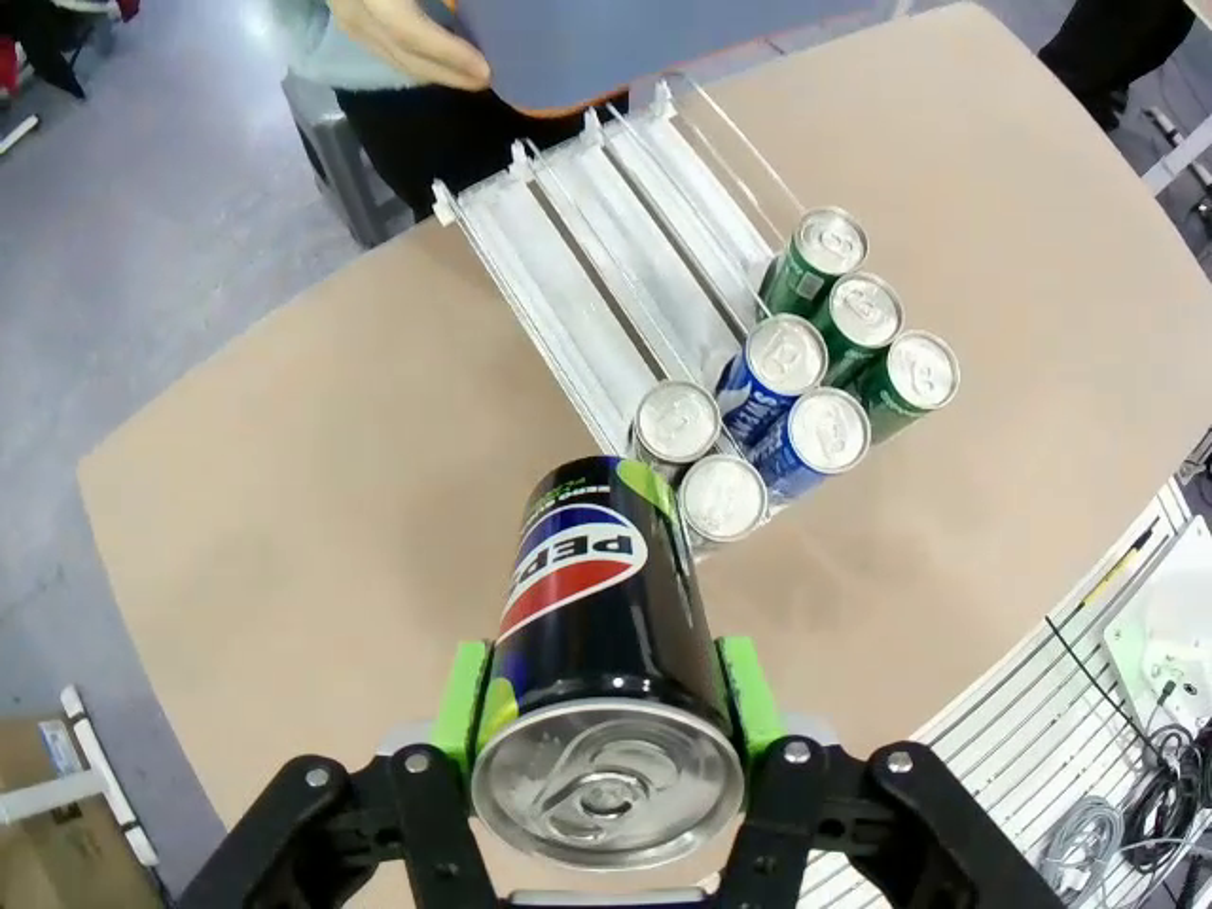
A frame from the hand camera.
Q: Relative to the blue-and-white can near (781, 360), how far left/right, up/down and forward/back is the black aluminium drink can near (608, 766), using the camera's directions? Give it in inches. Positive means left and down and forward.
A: (4.1, 4.3, -11.6)
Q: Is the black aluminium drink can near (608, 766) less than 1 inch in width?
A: no
